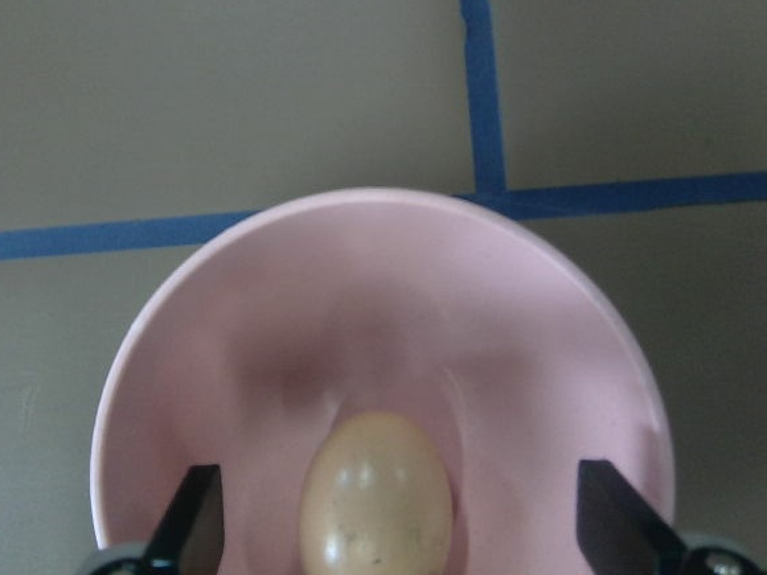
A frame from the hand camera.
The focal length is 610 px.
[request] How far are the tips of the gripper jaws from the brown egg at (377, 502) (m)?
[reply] About 0.010 m
